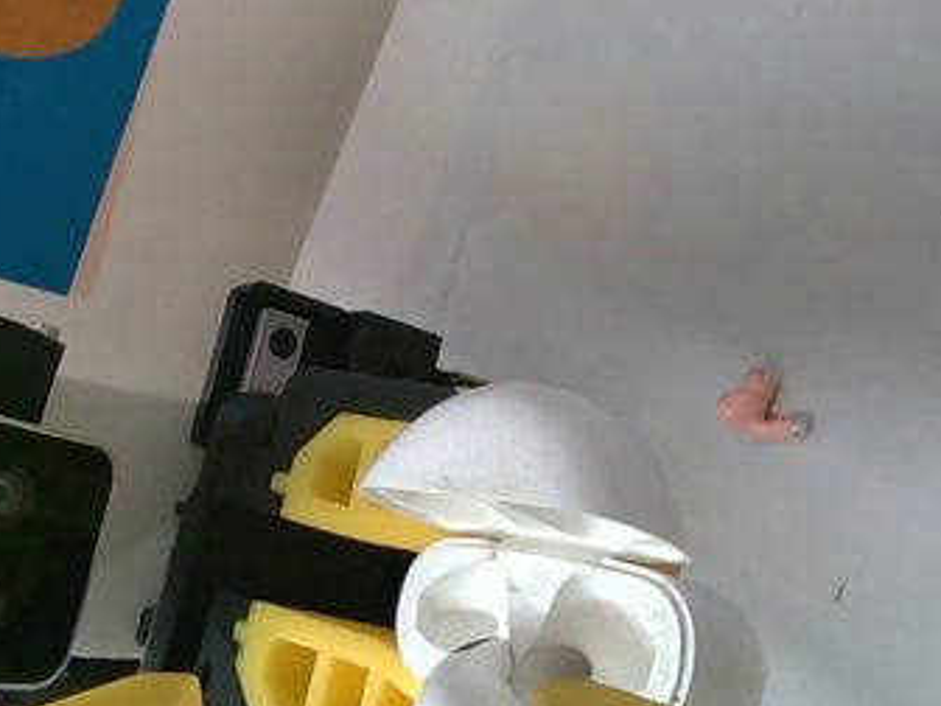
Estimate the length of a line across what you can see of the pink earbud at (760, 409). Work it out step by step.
Real size ≈ 2.4 cm
Endpoints: (737, 386), (789, 438)
Size in pixels = √((789 − 737)² + (438 − 386)²) = 74 px
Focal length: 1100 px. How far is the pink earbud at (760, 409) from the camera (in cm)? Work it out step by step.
Distance = focal length × real size / size in pixels = 1100 × 2.4 / 74 = 35.7 cm
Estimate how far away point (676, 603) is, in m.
0.12
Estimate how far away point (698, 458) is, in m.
0.40
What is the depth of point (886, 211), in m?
0.35
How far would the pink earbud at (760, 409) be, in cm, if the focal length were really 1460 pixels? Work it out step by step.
Distance = focal length × real size / size in pixels = 1460 × 2.4 / 74 = 47.4 cm
